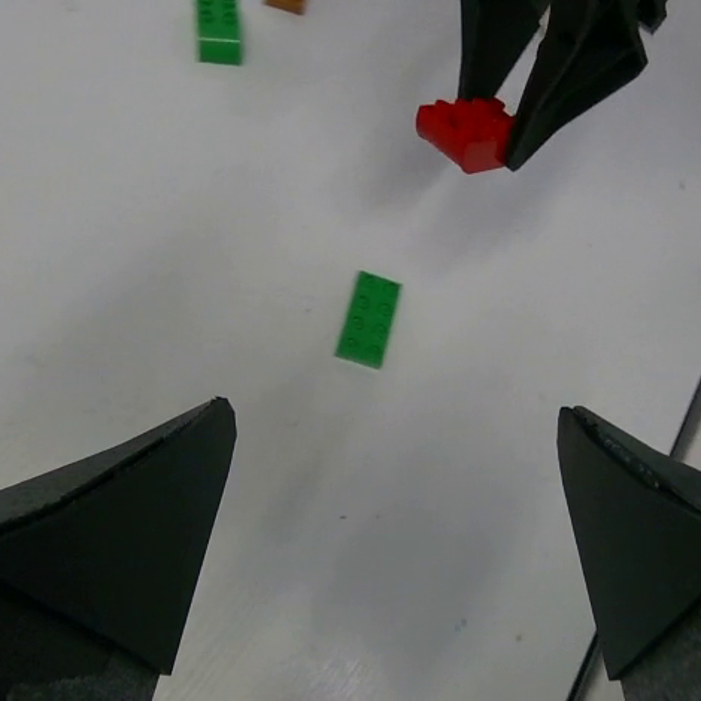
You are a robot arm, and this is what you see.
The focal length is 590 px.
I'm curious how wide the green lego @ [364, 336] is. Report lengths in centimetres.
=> 3.1 centimetres
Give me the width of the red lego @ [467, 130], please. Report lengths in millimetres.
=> 40 millimetres
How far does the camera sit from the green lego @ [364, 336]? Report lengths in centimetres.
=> 39.4 centimetres
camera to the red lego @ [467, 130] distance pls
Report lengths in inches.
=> 9.9 inches
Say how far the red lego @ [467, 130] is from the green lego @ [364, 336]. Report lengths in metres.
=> 0.176 metres
